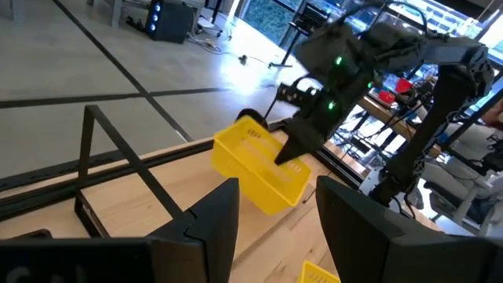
Say whether the arm needs to shift left or right to align with the yellow basket located at (247, 148). Tell me briefly. That's left.
Tell me the along-axis distance from the gripper's tips to the yellow basket located at (247, 148). Tell me briefly. Roughly 348 millimetres ahead of the tips.
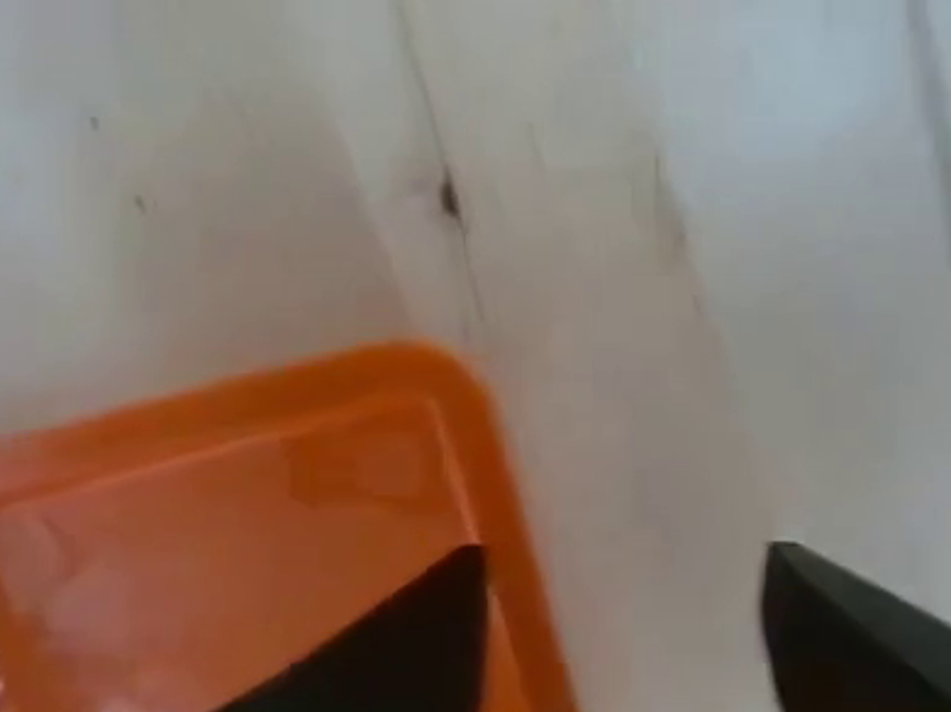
Say whether the arm needs to shift left or right to align with the orange basket located at (69, 581). Tell me briefly. That's left.
Tell me the along-axis distance from the gripper's tips to the orange basket located at (69, 581). Tell me briefly. Roughly 17 millimetres ahead of the tips.
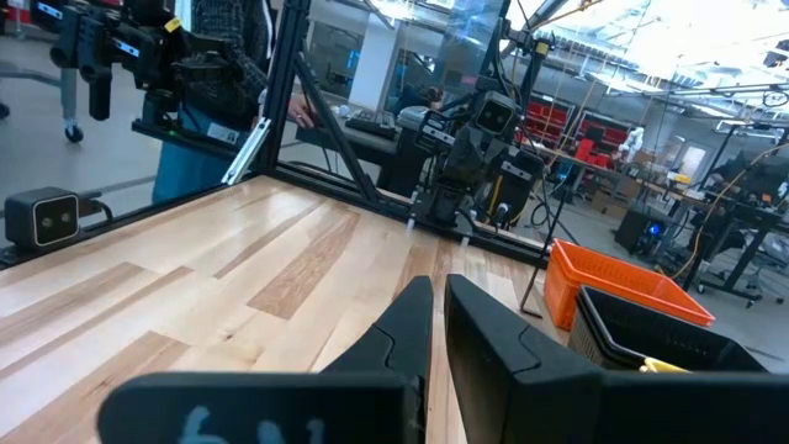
Say whether the arm needs to shift left or right to align with the black basket located at (634, 331). Tell me briefly. That's right.
Tell me the along-axis distance from the gripper's tips to the black basket located at (634, 331). Tell me briefly. Roughly 239 millimetres ahead of the tips.
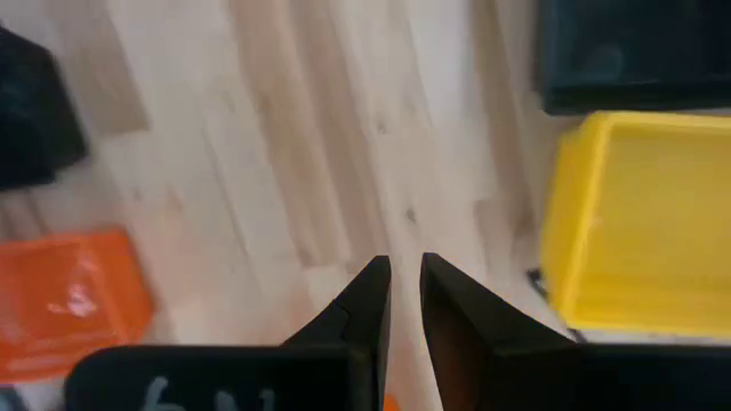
Say whether the arm needs to shift left or right to align with the orange basket located at (74, 298). Tell me briefly. That's left.
Tell me the along-axis distance from the gripper's tips to the yellow basket located at (635, 244). Tell me briefly. Roughly 127 millimetres ahead of the tips.
